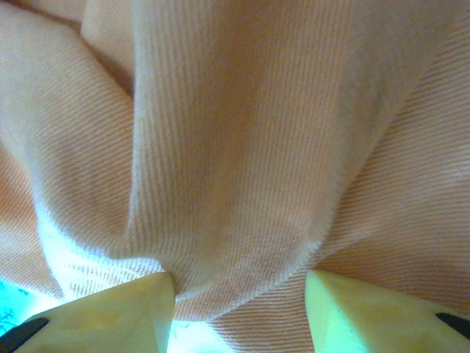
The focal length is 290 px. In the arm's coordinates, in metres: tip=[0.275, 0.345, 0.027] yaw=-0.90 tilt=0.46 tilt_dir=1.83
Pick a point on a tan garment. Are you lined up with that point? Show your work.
Tan garment: at (284, 139)
Spot straight below the gripper: (243, 281)
Gap right in the picture ≈ 0.012 m
Gap up in the picture ≈ 0.047 m
Picture right, in the arm's axes = (cos(yaw), sin(yaw)) = (cos(-0.90), sin(-0.90)) = (0.622, -0.783)
Picture up, in the arm's axes = (-sin(yaw), cos(yaw)) = (0.783, 0.622)
Move = gap right × picture right + gap up × picture up = 0.012 × (0.622, -0.783) + 0.047 × (0.783, 0.622) = (0.044, 0.020) m
Goal = tip + move = (0.275, 0.345) + (0.044, 0.020) = (0.319, 0.365) m
Distance to move = √(0.044² + 0.020²) = 0.048 m
Lined up (within 0.02 m)? 0.048 ≥ 0.02, so no
